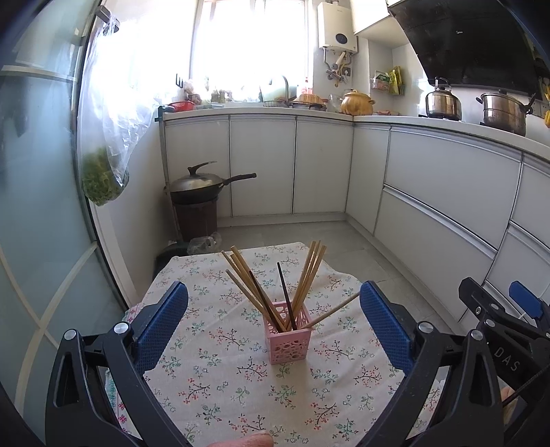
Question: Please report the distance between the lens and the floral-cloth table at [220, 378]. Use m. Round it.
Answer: 0.30

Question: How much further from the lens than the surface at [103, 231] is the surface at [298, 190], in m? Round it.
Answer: 1.02

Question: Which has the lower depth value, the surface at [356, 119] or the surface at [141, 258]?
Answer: surface at [141, 258]

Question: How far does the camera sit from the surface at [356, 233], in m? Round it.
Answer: 1.39

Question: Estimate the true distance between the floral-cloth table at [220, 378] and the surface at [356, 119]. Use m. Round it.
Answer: 1.44

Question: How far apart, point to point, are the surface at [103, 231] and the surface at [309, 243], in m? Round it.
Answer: 1.09

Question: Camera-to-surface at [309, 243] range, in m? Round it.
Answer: 1.27

